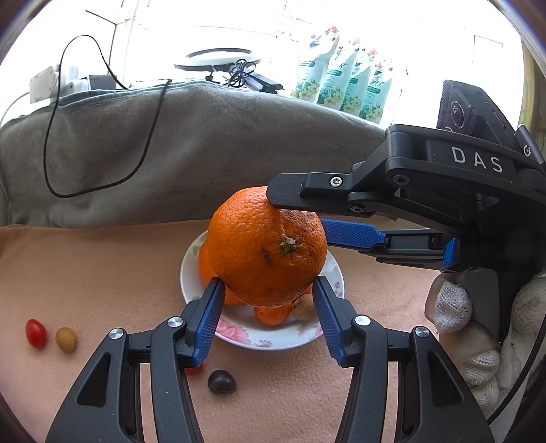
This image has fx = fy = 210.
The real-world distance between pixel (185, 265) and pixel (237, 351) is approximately 103 mm.
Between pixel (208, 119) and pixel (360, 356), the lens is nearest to pixel (360, 356).
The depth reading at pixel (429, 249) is 108 mm.
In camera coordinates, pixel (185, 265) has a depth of 206 mm.
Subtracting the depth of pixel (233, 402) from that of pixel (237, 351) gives 41 mm.
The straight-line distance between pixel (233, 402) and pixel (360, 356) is 140 mm.
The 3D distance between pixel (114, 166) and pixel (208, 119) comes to 130 mm.
